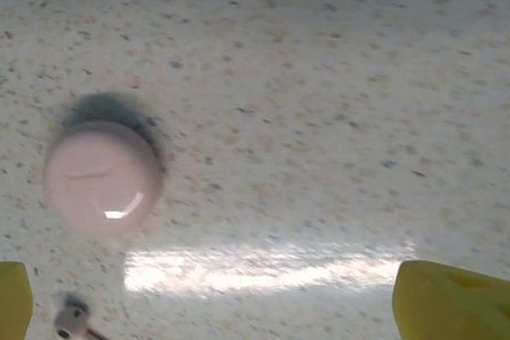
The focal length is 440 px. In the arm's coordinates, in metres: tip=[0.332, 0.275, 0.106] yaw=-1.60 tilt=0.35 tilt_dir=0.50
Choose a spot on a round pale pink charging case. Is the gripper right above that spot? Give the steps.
Round pale pink charging case: pixel (101, 169)
Where the gripper would land: (250, 169)
Error right in the image ≈ -0.057 m
Error up in the image ≈ 0.002 m
Image right, in the arm's axes = (cos(yaw), sin(yaw)) = (cos(-1.60), sin(-1.60)) = (-0.029, -1.000)
Image up, in the arm's axes = (-sin(yaw), cos(yaw)) = (1.000, -0.029)
Move = error right · image right + error up · image up = -0.057 · (-0.029, -1.000) + 0.002 · (1.000, -0.029) = (0.004, 0.057) m
Target = tip + move = (0.332, 0.275) + (0.004, 0.057) = (0.336, 0.332) m
Length of the move = √(0.004² + 0.057²) = 0.057 m
Lined up (within 0.02 m)? 0.057 ≥ 0.02, so no
